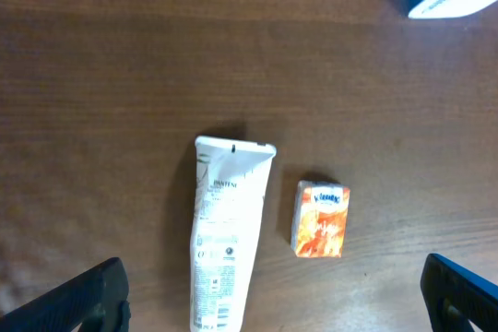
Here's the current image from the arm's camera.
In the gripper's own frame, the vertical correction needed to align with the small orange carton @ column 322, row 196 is 8.6 centimeters down.
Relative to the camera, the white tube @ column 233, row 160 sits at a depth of 26.9 centimeters.
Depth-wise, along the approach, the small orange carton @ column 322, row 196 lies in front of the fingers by 18.5 centimeters.
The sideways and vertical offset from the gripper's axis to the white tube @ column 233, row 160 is 3.7 centimeters left and 4.1 centimeters down.
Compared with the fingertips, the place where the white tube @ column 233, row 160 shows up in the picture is higher.
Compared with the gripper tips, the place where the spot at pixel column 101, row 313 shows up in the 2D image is lower.
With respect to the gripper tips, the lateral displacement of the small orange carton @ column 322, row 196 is 4.6 centimeters right.
